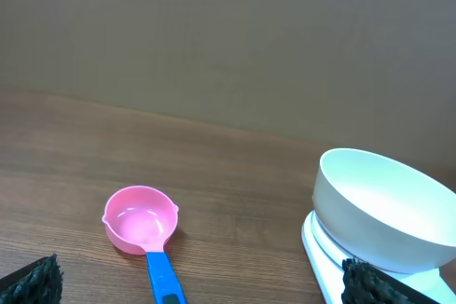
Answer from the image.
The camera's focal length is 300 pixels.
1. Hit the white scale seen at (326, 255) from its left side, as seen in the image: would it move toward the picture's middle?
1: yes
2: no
2
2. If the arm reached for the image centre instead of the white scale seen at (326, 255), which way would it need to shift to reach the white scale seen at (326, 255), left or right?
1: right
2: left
1
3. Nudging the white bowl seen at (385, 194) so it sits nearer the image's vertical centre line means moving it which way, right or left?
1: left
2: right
1
